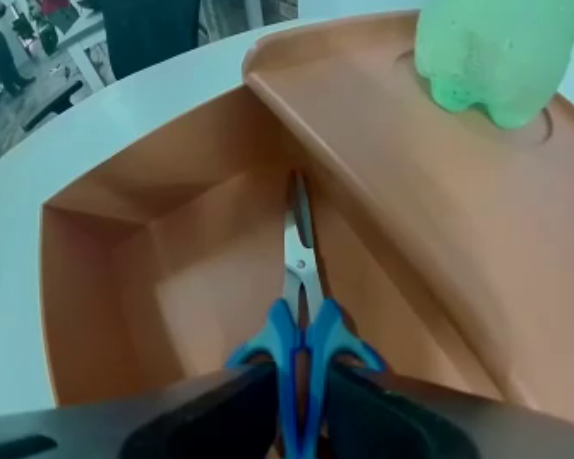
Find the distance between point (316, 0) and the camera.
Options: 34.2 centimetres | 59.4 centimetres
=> 34.2 centimetres
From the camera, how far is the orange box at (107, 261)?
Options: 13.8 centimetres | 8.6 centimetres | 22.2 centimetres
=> 13.8 centimetres
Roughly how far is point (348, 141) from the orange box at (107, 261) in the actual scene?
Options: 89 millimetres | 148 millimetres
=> 148 millimetres
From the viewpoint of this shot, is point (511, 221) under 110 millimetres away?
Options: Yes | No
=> Yes
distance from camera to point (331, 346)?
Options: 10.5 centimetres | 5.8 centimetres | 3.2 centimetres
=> 10.5 centimetres
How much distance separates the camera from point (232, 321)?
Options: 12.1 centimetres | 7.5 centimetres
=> 12.1 centimetres
